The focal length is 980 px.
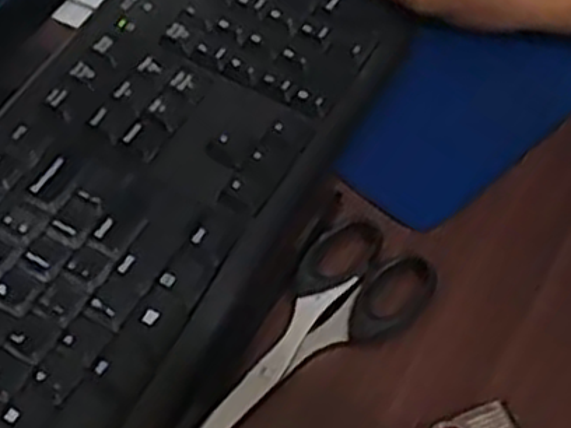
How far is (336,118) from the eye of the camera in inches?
18.77

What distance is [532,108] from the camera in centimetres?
49.4

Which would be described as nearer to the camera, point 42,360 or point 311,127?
point 42,360

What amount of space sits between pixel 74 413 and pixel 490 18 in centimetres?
28.4

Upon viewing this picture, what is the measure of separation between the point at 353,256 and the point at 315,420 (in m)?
0.08

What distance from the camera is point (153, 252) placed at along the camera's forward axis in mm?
431

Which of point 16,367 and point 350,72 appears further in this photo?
point 350,72

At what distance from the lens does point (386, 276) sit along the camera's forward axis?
0.44 meters

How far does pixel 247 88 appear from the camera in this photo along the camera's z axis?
48.4cm

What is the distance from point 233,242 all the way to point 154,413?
3.27 inches

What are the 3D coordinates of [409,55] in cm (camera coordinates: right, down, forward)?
(6.3, -8.1, 50.3)

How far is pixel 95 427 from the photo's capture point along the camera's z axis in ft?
1.28

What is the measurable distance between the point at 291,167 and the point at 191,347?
0.10 meters

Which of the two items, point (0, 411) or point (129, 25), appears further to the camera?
point (129, 25)

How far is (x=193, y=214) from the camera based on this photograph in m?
0.44

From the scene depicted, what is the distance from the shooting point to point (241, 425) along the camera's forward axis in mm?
402

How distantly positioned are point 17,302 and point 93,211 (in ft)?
0.17

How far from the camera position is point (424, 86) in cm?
50.0

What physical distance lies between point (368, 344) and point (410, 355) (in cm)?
1.9

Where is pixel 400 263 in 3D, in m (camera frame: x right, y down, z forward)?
(0.052, 0.022, 0.439)

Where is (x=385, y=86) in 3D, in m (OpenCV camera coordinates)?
(0.050, -0.064, 0.492)
